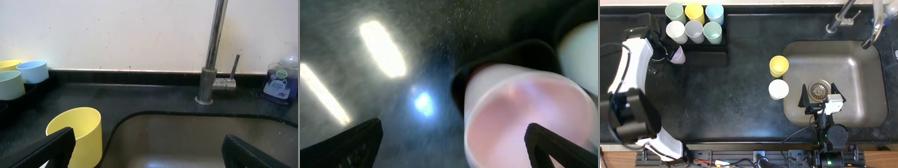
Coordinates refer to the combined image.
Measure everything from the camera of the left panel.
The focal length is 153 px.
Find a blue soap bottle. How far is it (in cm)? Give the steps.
Location: (281, 81)
Endpoints: (279, 60), (279, 102)
Apparent size = 102 − 60 = 42 px
Real size ≈ 12.7 cm
Distance from the camera = focal length × real size / apparent size = 153 × 12.7 / 42 = 46.3 cm
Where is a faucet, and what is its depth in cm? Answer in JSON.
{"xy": [211, 60], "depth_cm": 40.8}
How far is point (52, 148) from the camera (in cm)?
7.4
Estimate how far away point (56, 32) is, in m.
0.501
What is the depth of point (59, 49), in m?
0.525
